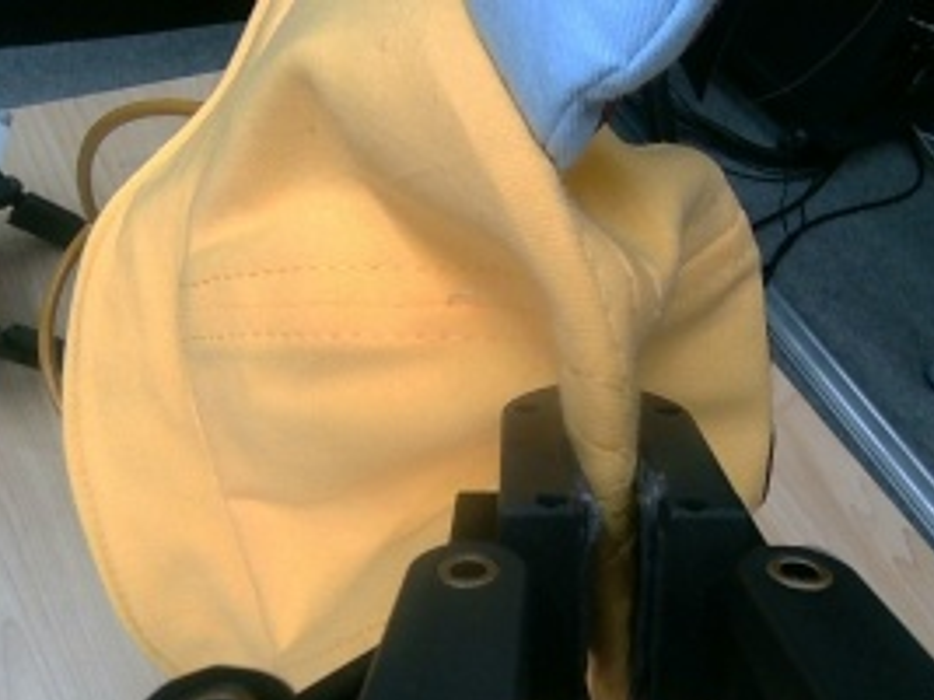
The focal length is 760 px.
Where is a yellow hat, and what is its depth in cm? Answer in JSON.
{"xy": [358, 271], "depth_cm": 13.6}
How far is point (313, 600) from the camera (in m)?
0.154
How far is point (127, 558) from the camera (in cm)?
17.3
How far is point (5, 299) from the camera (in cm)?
45.0
